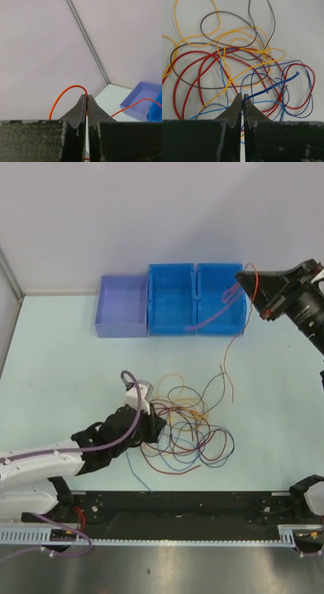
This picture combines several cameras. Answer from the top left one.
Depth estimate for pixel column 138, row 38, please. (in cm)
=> It's about 64.0 cm away.
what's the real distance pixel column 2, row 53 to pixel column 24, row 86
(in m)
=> Looks like 0.213 m.
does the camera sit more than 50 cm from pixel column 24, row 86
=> yes
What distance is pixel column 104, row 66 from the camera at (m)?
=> Approximately 1.025 m.
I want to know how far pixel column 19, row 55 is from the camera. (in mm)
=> Close to 744 mm.
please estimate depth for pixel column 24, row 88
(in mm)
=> About 788 mm from the camera.
